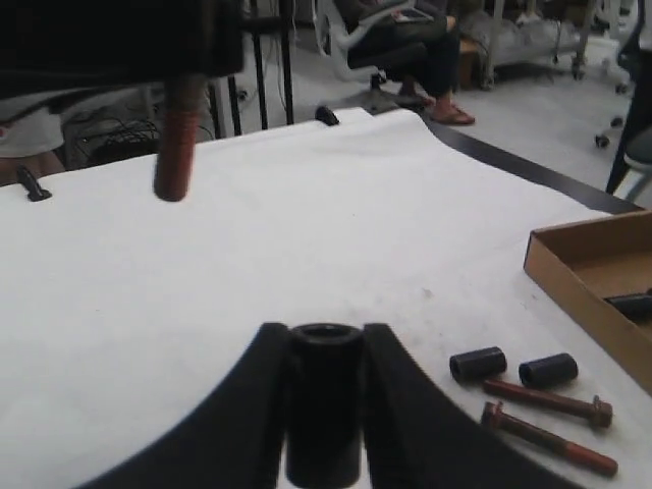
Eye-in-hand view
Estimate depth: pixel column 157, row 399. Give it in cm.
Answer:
around 32.9 centimetres
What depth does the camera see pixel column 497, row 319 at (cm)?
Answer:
around 39.5 centimetres
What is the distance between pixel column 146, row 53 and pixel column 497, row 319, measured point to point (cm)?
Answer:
around 34.7 centimetres
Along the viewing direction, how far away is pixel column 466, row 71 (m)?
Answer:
around 3.340 metres
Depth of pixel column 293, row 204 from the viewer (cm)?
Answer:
around 55.4 centimetres
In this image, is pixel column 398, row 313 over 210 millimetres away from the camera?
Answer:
yes
